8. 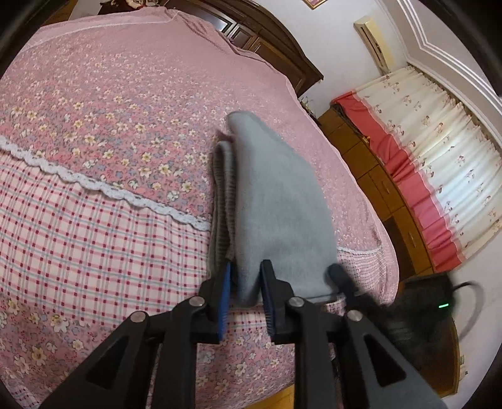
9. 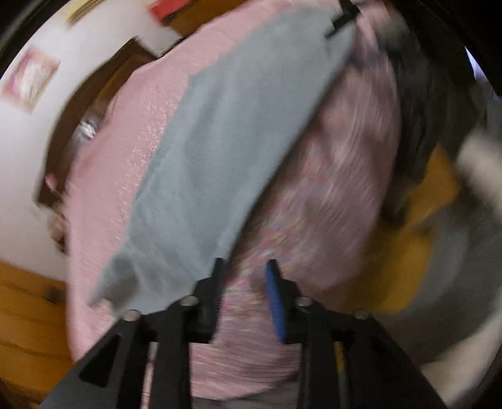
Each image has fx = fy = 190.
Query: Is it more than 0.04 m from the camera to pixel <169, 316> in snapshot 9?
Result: Yes.
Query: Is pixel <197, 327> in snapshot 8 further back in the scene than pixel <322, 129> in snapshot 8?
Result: No.
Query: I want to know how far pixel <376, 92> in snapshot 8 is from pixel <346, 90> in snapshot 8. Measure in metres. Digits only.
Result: 0.56
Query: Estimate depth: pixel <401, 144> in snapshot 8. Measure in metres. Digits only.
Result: 1.87
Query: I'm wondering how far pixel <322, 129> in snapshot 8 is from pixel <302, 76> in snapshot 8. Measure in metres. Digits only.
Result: 0.94
